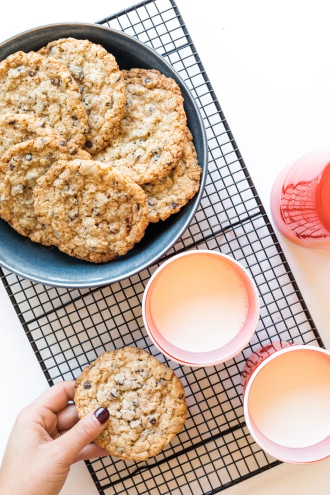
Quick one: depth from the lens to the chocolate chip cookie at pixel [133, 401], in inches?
22.0 inches

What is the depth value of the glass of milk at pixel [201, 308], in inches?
21.5 inches

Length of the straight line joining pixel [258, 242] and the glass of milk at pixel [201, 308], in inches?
3.4 inches

